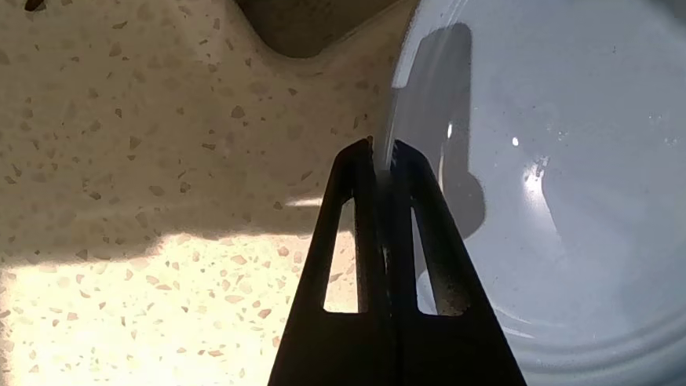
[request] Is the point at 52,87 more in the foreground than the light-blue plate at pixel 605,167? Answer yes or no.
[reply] yes
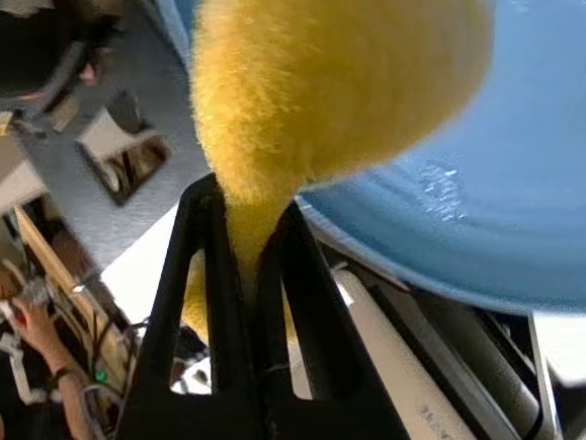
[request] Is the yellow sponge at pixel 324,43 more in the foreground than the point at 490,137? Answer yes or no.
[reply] yes
